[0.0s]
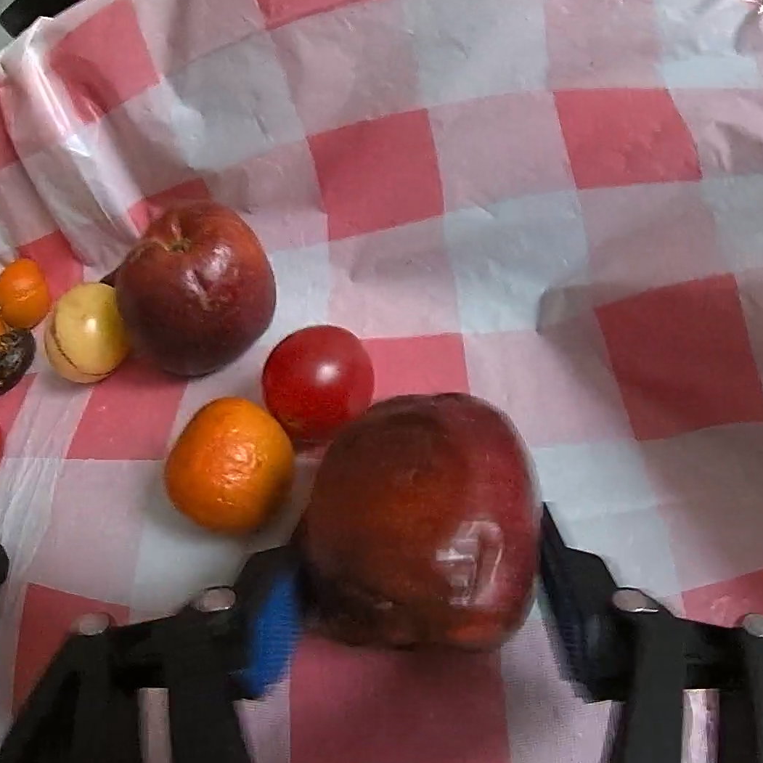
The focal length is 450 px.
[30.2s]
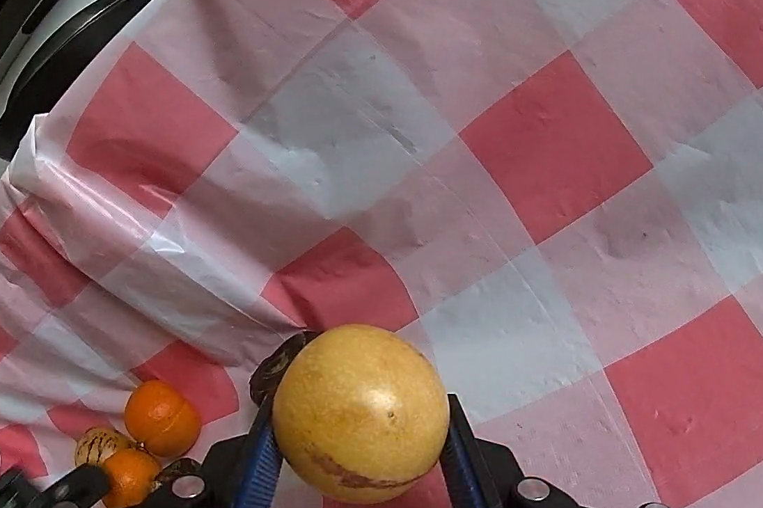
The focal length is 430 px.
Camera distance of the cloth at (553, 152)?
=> approximately 0.141 m
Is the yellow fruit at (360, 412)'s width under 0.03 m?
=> no
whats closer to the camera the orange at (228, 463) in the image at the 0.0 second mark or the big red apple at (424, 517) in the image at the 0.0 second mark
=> the big red apple
